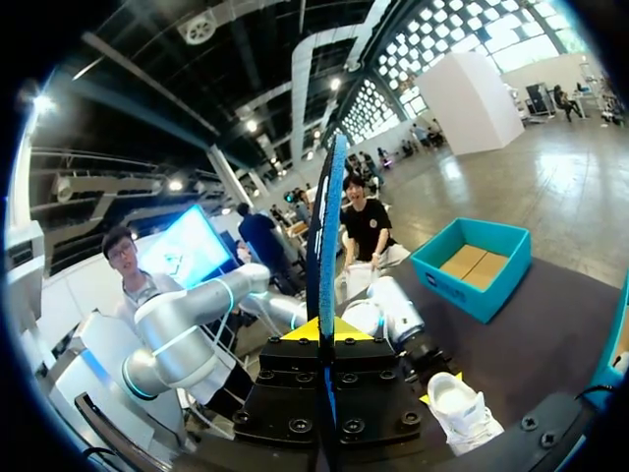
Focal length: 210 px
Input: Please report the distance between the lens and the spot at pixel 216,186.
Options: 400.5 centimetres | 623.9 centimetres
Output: 623.9 centimetres
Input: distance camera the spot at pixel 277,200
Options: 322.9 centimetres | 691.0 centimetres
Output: 691.0 centimetres
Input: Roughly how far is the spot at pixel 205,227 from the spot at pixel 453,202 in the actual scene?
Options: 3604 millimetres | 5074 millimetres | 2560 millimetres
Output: 3604 millimetres
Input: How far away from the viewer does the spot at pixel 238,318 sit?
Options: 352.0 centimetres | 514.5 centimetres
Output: 352.0 centimetres
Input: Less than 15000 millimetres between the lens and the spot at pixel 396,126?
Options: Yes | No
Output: Yes
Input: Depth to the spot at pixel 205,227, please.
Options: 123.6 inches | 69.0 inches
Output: 69.0 inches
